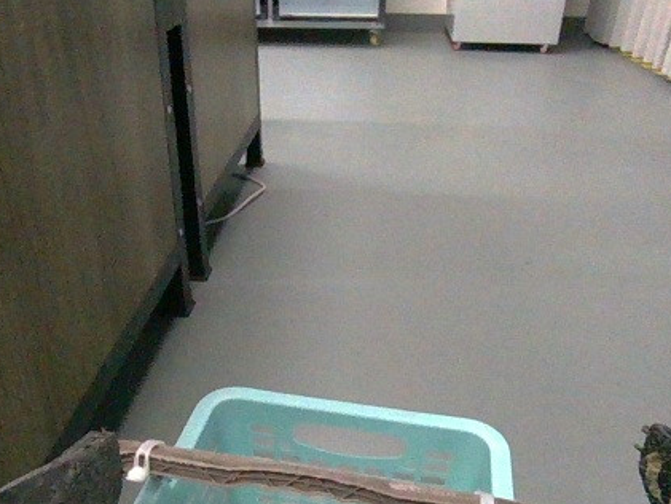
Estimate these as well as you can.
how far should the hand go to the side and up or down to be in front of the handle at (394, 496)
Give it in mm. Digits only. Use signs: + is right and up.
38, -204
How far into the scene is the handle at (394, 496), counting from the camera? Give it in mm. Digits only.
361
